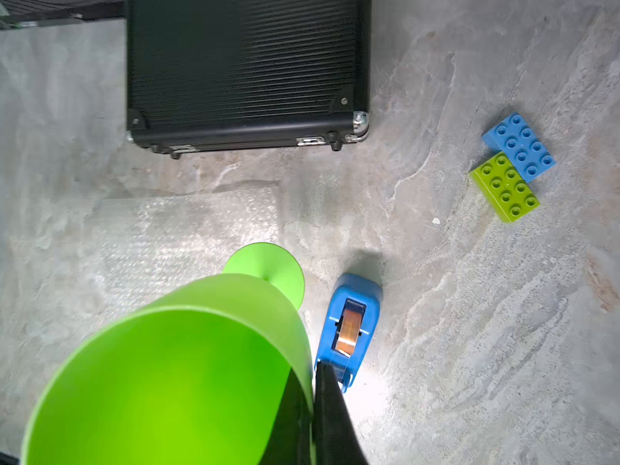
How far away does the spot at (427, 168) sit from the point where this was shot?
approximately 310 millimeters
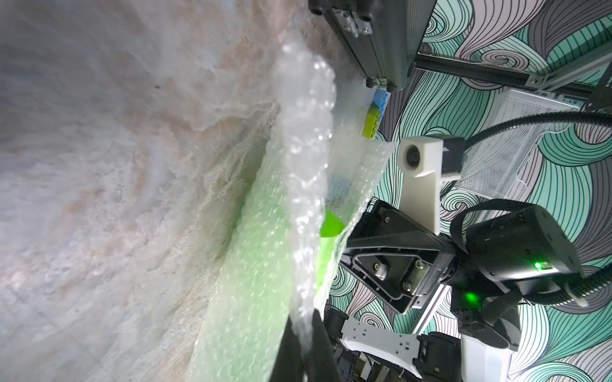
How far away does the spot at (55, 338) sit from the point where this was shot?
approximately 89 millimeters
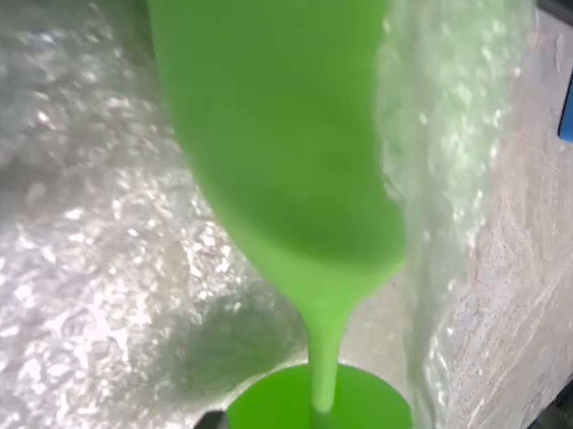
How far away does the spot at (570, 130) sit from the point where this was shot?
approximately 237 millimeters
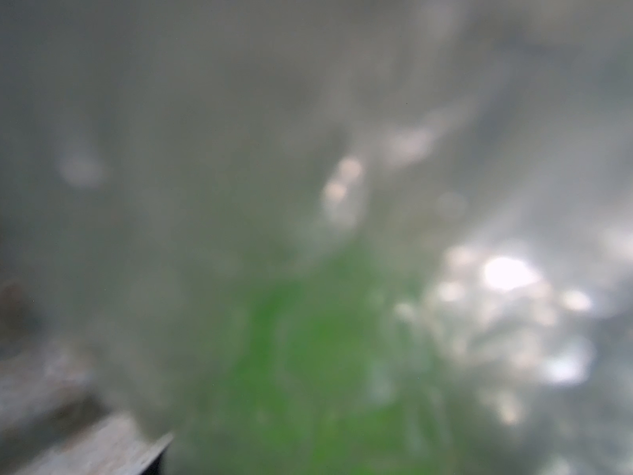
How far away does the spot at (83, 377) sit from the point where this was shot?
approximately 78 millimeters
